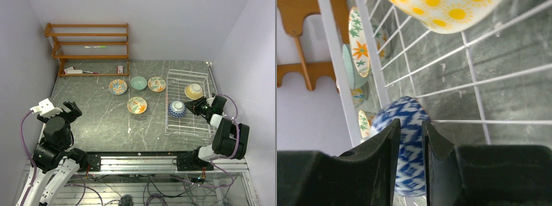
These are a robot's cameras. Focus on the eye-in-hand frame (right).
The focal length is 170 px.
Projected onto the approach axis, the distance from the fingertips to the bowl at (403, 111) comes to 15 mm.
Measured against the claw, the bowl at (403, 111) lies left.
